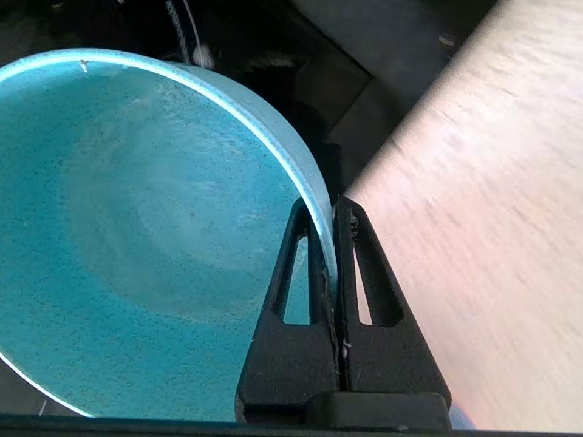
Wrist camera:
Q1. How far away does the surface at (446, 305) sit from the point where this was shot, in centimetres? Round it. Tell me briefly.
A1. The distance from the camera to the surface at (446, 305) is 21 centimetres.

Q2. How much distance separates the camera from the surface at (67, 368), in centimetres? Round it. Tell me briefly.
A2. The camera sees the surface at (67, 368) at a depth of 16 centimetres.

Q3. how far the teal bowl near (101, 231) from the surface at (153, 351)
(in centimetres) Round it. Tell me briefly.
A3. The estimated distance from the surface at (153, 351) to the teal bowl near (101, 231) is 6 centimetres.

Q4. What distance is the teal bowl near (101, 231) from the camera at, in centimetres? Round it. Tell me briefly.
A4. From the viewpoint of this photo, the teal bowl near (101, 231) is 19 centimetres away.

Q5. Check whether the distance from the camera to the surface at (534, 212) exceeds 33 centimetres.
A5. No.

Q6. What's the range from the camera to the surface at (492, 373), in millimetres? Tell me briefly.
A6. The distance between the lens and the surface at (492, 373) is 231 millimetres.

